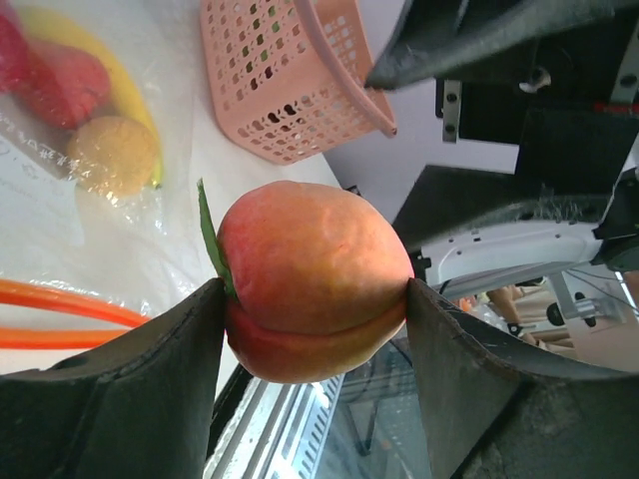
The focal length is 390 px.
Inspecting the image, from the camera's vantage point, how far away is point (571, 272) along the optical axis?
93.9 centimetres

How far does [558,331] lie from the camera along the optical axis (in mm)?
1088

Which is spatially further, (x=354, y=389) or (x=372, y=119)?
(x=354, y=389)

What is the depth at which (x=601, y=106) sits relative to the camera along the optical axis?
0.613ft

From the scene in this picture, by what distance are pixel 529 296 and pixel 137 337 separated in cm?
122.9

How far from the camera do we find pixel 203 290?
12.9 centimetres

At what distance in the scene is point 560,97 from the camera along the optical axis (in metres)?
0.197

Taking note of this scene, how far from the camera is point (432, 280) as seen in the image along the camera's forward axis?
472 mm

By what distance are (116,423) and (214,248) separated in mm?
69

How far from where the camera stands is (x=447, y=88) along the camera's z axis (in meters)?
0.214

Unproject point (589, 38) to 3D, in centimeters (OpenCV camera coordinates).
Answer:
(12.3, -9.3, 17.7)

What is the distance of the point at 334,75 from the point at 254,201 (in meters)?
0.296

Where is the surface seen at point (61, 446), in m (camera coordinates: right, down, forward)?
(-0.037, 0.029, 0.055)

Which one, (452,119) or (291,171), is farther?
(291,171)

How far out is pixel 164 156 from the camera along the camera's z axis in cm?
37.6

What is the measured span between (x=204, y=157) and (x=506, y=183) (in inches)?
12.77

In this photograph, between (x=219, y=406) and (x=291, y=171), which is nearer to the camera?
(x=219, y=406)
